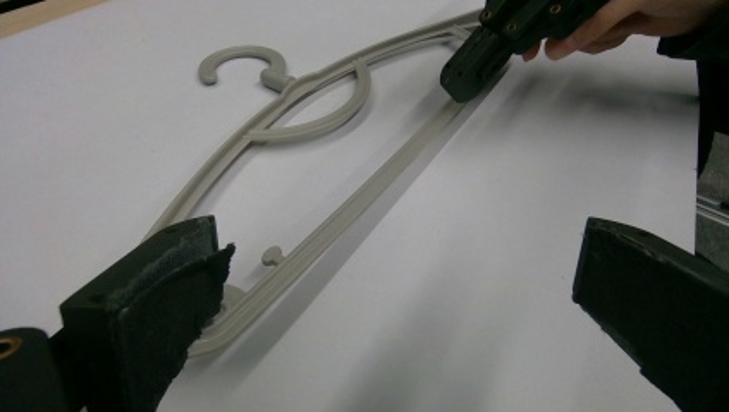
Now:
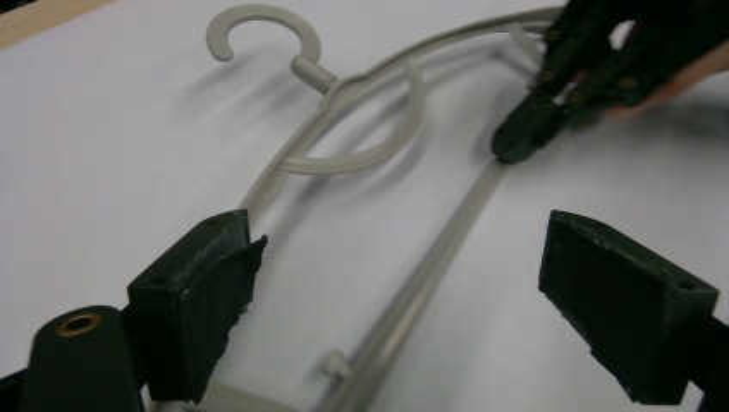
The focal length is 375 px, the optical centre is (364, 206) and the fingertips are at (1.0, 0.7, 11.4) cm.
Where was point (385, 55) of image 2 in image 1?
[337, 59]
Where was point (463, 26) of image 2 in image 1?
[406, 33]
